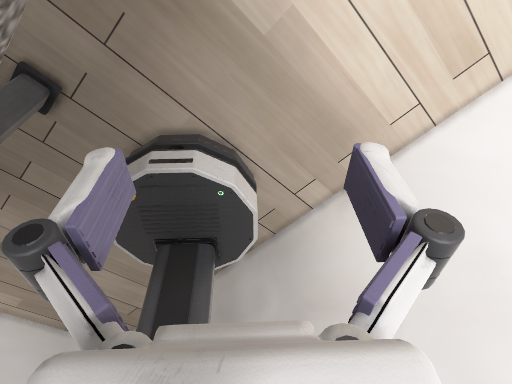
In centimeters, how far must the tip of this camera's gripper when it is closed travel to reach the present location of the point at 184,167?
84.4

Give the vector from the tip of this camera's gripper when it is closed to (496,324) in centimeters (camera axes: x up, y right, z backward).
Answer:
(-32.7, 58.0, -59.3)

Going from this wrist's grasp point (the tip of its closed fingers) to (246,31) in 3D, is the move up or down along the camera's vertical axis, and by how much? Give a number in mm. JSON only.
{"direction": "up", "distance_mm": 478}

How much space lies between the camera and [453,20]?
93.1cm

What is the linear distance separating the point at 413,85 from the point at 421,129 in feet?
0.642

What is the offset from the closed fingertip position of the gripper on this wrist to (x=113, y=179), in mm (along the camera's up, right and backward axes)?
(-6, -48, 18)

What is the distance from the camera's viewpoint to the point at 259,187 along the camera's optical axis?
1.338 meters

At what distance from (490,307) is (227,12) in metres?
1.057

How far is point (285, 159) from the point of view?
1.246 m

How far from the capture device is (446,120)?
3.762 feet

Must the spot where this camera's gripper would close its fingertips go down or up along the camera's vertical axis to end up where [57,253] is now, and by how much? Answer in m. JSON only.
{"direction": "down", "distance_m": 0.028}

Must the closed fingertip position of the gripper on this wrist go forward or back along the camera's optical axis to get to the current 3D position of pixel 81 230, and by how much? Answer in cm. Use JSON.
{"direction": "back", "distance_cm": 4.0}

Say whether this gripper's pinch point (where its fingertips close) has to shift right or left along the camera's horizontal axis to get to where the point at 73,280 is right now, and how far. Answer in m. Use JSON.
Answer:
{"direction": "left", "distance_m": 0.040}

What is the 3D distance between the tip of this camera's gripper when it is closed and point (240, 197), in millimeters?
898

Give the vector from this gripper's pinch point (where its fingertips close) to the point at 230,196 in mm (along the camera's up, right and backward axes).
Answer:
(-26, -79, -891)

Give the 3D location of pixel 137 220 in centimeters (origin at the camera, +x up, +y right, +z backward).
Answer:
(-10.1, -42.1, -108.5)

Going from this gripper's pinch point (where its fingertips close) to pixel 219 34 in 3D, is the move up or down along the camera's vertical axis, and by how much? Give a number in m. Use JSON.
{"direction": "up", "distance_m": 0.470}

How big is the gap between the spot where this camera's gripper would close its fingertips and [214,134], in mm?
1054

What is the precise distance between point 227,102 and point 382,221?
1035 mm

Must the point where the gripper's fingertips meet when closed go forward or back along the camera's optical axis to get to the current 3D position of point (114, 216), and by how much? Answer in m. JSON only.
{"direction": "back", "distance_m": 0.018}
